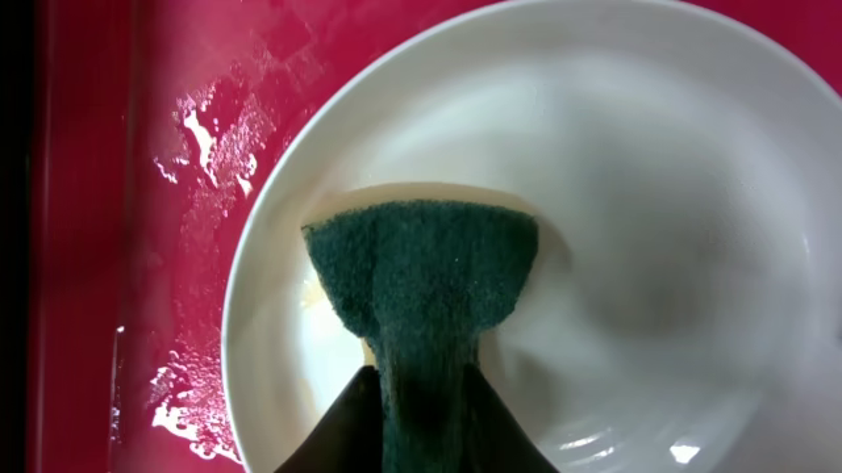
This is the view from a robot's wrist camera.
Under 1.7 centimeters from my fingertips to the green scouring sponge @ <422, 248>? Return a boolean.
False
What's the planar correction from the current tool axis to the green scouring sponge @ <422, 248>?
Right 1 millimeter / up 28 millimeters.
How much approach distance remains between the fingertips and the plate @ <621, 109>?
50 millimeters.
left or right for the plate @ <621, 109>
Right.
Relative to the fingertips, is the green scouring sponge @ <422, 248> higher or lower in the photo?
The green scouring sponge @ <422, 248> is higher in the photo.
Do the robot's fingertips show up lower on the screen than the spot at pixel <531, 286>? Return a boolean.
True.
